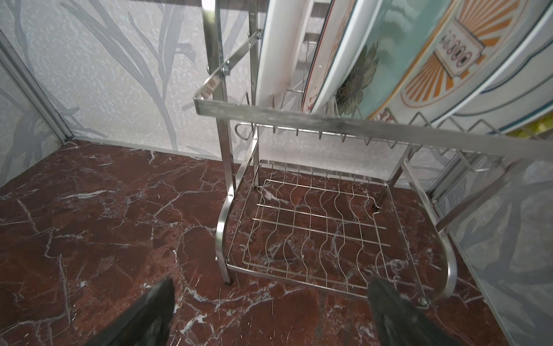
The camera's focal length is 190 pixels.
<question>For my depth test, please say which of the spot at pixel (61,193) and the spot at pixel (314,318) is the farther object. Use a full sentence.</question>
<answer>Comparing the spot at pixel (314,318) and the spot at pixel (61,193), the more distant object is the spot at pixel (61,193).</answer>
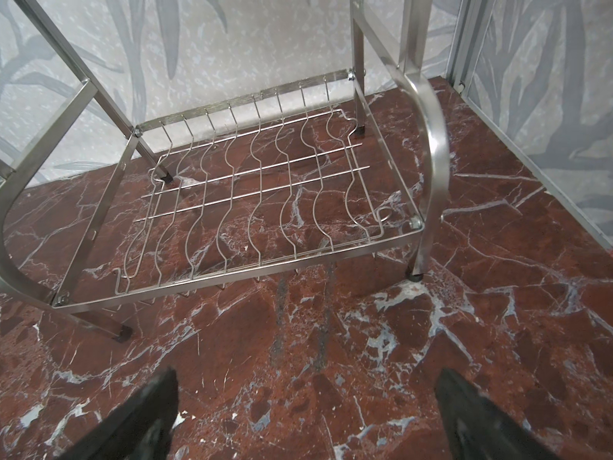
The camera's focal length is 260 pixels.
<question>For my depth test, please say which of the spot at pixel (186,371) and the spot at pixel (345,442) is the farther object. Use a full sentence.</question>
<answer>Comparing the spot at pixel (345,442) and the spot at pixel (186,371), the more distant object is the spot at pixel (186,371).</answer>
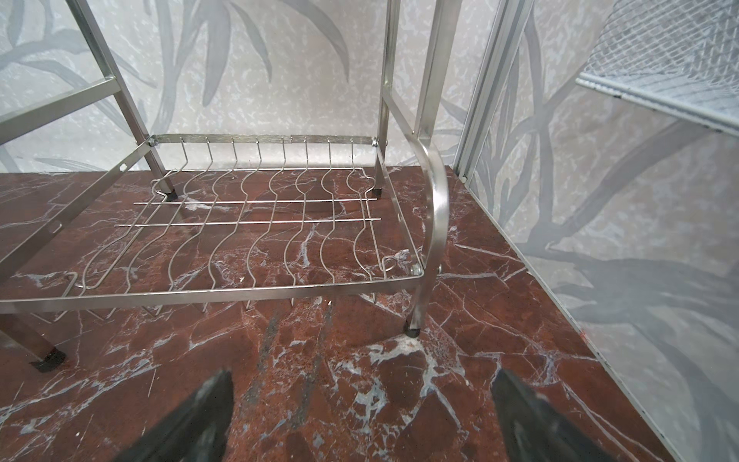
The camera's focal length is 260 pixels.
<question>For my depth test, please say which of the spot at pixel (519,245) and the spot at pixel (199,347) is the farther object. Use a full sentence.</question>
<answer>Comparing the spot at pixel (199,347) and the spot at pixel (519,245), the more distant object is the spot at pixel (519,245).</answer>
